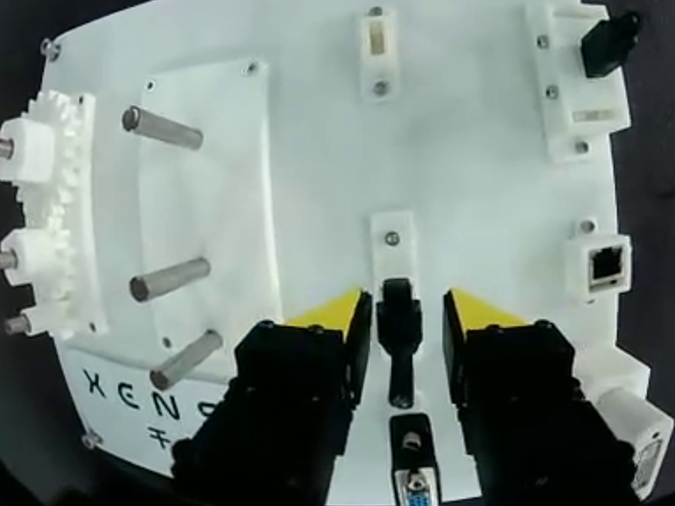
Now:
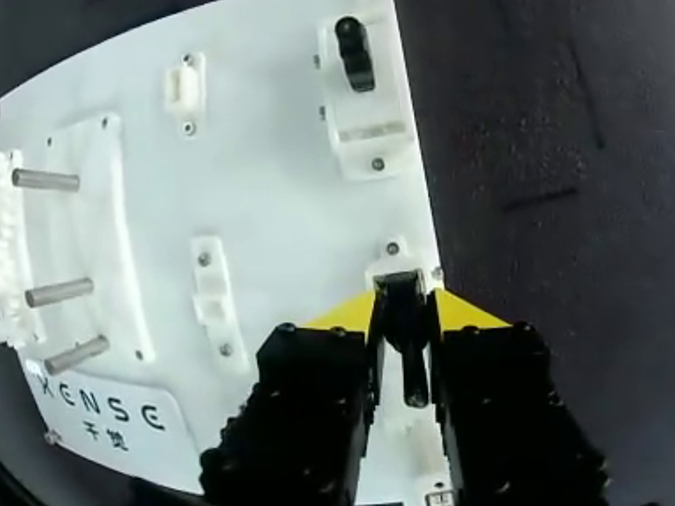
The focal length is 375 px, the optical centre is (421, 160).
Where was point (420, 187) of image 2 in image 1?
[609, 172]
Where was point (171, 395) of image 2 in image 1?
hidden
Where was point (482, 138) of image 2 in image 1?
[642, 134]
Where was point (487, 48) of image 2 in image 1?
[644, 56]
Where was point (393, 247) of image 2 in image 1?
[589, 225]
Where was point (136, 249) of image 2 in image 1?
[283, 224]
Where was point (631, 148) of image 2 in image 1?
out of view
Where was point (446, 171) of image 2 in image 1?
[618, 160]
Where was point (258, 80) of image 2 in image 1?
[460, 50]
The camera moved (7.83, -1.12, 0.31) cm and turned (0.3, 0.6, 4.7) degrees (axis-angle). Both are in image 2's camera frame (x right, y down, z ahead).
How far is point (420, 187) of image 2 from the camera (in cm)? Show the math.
In image 1: (609, 172)
Lens distortion: too large to triangulate
Estimated depth ~ 14.3 cm
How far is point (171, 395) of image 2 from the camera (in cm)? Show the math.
In image 1: hidden, so can't triangulate
Estimated depth ~ 12.3 cm
